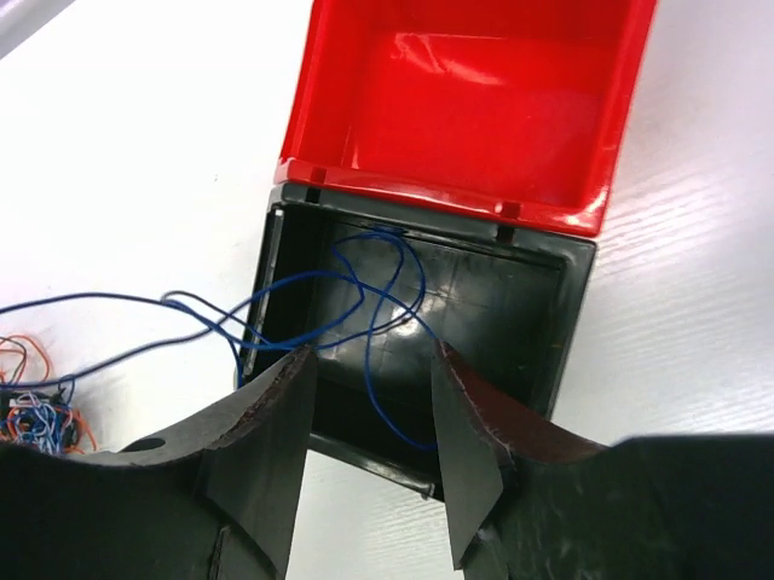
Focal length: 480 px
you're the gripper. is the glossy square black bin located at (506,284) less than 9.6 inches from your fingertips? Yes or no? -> yes
